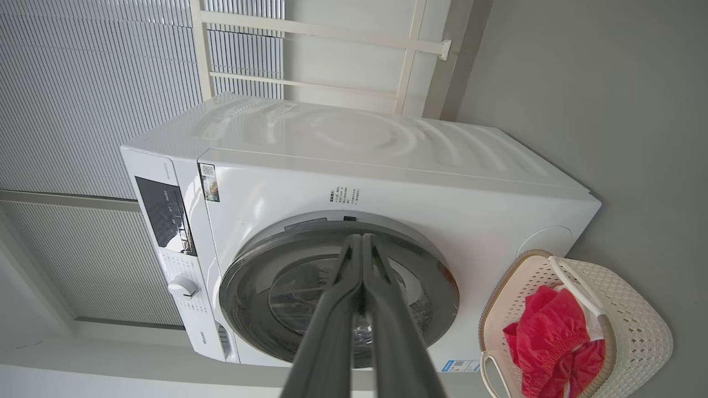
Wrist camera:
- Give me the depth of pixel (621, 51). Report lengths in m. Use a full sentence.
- Relative to the camera, pixel (621, 51) sits at a depth of 0.453 m.
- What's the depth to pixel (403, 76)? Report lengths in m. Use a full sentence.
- The range from the camera to pixel (403, 76) is 1.175 m.
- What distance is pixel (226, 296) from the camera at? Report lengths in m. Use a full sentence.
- In camera coordinates, pixel (226, 296) has a depth of 0.494 m.
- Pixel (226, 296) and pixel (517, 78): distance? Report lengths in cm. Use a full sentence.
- A straight line from pixel (226, 296) to pixel (517, 78) would be 91.6 cm long.
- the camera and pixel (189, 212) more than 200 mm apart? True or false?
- True.
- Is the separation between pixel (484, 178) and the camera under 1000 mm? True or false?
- True.
